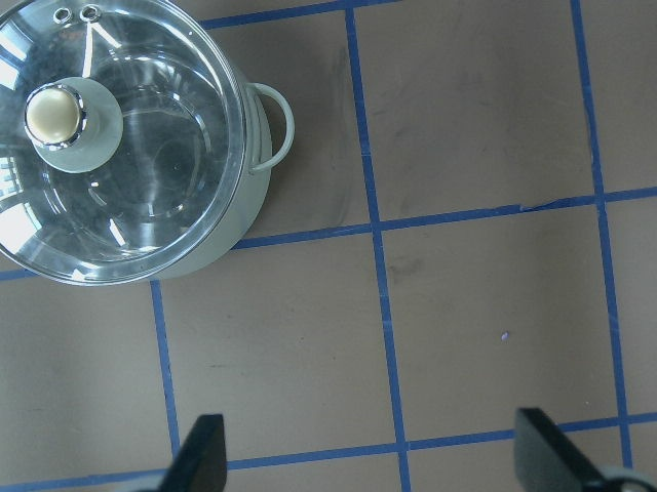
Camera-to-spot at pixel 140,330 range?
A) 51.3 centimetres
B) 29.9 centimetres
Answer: A
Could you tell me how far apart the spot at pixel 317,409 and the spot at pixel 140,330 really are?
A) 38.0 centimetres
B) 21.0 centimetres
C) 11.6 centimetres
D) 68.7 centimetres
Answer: B
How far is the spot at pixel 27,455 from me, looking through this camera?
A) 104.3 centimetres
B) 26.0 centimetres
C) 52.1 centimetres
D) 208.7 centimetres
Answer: C
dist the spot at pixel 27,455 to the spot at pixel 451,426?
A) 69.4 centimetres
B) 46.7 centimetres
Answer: B
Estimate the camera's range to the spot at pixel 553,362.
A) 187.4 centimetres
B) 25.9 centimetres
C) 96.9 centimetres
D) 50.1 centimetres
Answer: D
